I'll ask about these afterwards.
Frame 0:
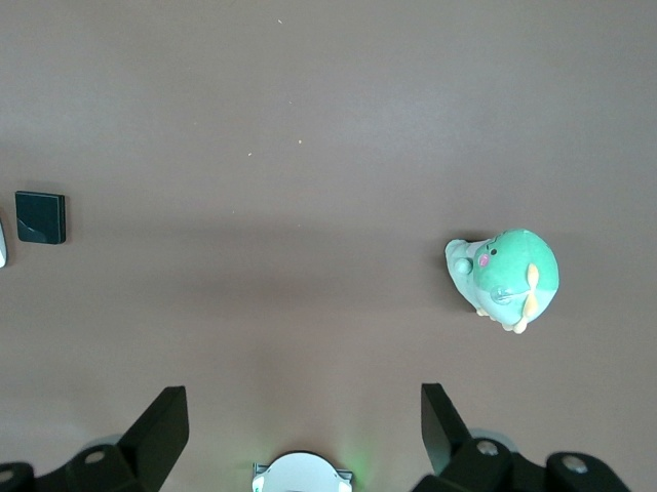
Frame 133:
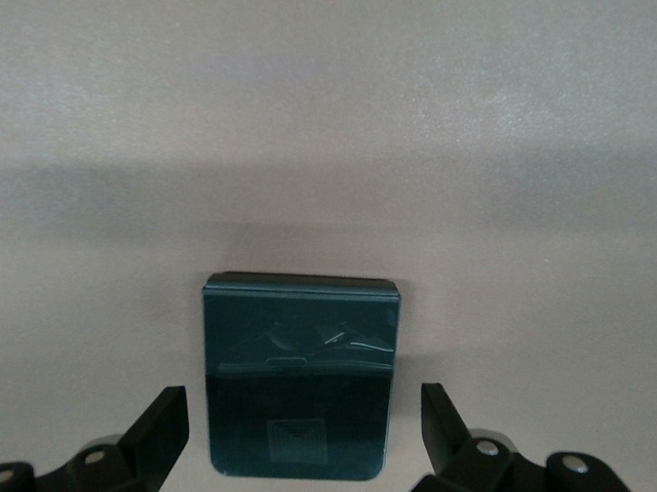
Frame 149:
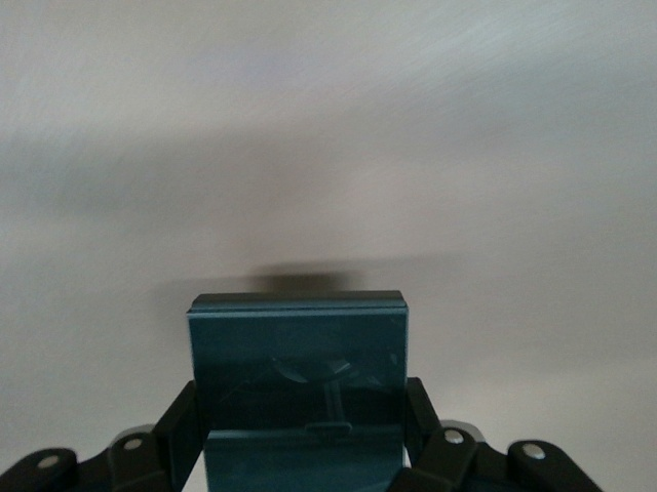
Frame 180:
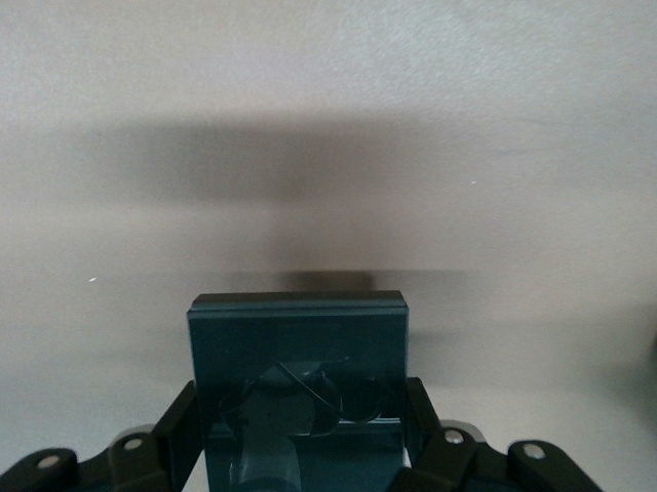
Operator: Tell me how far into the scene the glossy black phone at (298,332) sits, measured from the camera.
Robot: roughly 131 millimetres
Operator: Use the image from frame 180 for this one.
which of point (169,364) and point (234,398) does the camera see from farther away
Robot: point (169,364)
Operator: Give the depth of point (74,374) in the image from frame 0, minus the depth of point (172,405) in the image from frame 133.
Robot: 590 millimetres
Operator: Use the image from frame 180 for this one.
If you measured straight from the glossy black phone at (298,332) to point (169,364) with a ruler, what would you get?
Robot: roughly 82 millimetres
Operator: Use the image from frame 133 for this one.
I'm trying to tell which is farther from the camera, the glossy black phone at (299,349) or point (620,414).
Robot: point (620,414)
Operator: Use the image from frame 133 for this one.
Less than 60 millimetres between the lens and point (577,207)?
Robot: nope
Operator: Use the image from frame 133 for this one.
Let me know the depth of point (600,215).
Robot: roughly 146 millimetres
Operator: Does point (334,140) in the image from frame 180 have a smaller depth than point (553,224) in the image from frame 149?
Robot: yep
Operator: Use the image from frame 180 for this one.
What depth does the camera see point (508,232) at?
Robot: roughly 148 millimetres
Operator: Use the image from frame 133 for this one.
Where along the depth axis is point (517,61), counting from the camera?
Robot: roughly 134 millimetres
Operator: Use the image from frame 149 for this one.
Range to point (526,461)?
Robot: roughly 97 millimetres
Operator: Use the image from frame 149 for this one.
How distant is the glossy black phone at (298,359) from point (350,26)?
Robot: roughly 114 millimetres
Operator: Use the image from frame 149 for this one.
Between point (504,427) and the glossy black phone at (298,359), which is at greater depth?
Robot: point (504,427)
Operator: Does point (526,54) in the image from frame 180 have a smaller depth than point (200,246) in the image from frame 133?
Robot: yep
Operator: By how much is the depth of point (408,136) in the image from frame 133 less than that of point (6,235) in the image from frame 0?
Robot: 535 millimetres
